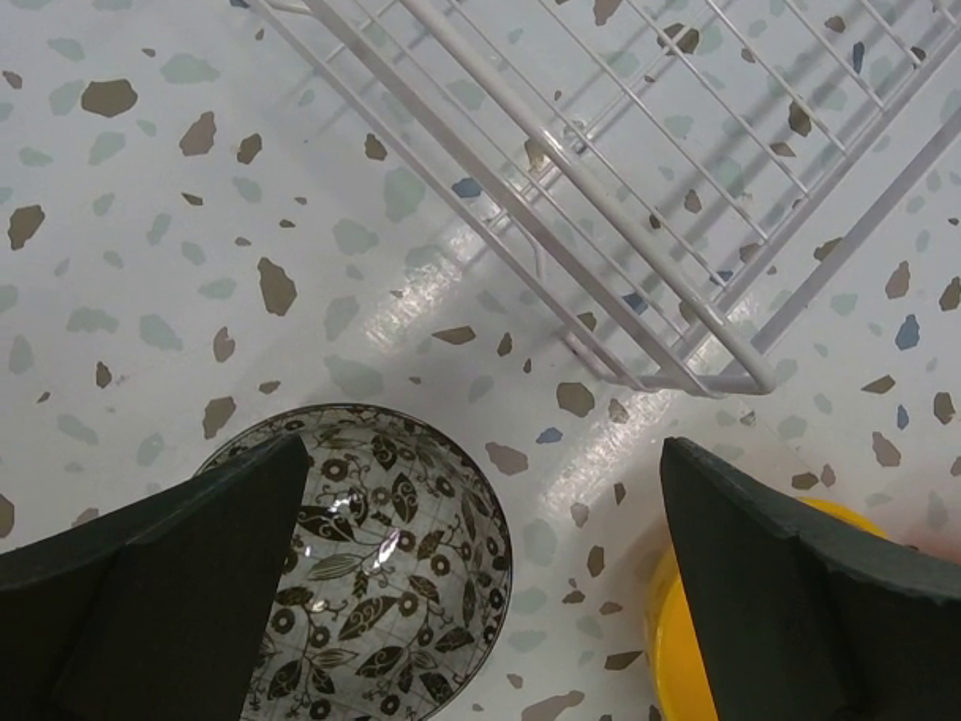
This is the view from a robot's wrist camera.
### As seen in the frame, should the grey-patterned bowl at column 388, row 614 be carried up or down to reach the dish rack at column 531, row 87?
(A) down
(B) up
B

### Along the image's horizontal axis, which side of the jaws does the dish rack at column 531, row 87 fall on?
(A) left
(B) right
B

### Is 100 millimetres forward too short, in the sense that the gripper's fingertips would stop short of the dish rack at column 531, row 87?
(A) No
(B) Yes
B

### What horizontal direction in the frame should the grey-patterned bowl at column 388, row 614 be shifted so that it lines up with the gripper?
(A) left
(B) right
B

